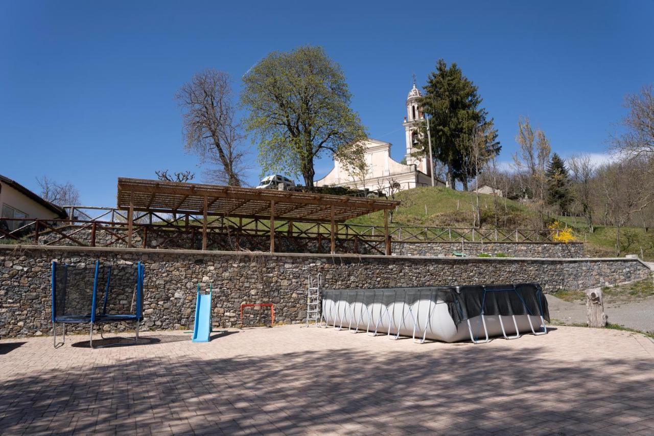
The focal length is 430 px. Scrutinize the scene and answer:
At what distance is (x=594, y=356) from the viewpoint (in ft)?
23.8

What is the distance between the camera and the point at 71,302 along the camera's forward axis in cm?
1109

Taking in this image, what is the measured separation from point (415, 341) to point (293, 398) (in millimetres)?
5550

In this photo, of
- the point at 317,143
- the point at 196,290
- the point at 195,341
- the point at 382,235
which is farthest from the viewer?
the point at 317,143

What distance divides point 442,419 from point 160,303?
11.0 m

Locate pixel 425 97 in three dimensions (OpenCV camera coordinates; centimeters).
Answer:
(977, -1186, 4278)

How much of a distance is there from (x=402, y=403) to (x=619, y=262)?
2417 cm

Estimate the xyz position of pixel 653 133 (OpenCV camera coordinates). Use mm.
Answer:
(19244, -4965, 25500)

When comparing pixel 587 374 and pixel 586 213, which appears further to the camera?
pixel 586 213

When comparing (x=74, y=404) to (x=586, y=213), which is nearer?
(x=74, y=404)

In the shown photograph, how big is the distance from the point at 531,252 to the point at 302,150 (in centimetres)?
1657

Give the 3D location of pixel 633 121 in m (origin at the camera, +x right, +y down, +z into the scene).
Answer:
(18.56, -5.81, 26.19)

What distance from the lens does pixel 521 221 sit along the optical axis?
108 feet

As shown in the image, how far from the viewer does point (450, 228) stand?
25.9 meters

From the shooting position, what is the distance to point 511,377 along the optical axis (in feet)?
19.7

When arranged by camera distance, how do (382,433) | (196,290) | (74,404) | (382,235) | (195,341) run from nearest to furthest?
1. (382,433)
2. (74,404)
3. (195,341)
4. (196,290)
5. (382,235)

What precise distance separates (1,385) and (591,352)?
9.41m

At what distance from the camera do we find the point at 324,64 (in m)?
33.5

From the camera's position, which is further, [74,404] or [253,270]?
[253,270]

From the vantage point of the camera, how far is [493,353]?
8102 millimetres

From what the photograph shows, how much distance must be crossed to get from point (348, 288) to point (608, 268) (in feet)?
53.6

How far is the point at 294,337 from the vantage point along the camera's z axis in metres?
11.5

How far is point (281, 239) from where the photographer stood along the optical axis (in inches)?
780
